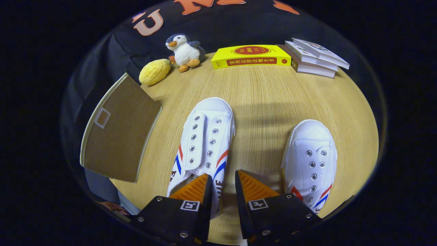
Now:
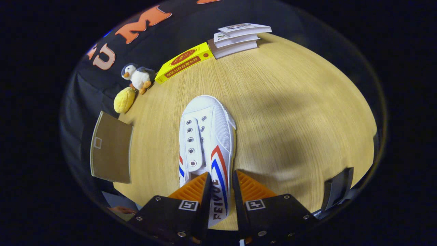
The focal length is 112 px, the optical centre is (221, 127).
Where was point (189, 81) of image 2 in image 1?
[267, 82]
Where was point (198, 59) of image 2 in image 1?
[274, 62]
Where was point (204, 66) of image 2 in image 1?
[283, 72]
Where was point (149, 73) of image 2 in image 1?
[200, 52]
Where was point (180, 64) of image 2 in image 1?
[251, 57]
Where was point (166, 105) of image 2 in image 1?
[229, 99]
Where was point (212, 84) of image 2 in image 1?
[300, 101]
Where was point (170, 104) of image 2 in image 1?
[237, 101]
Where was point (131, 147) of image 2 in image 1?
[148, 135]
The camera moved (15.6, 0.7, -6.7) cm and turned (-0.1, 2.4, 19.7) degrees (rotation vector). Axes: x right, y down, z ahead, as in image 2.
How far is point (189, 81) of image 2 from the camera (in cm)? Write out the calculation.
Match in image 1: (267, 82)
Lens distortion: too large to triangulate
Depth ≈ 31.8 cm
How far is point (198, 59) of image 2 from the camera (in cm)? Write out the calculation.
Match in image 1: (274, 62)
Lens distortion: too large to triangulate
Depth ≈ 34.6 cm
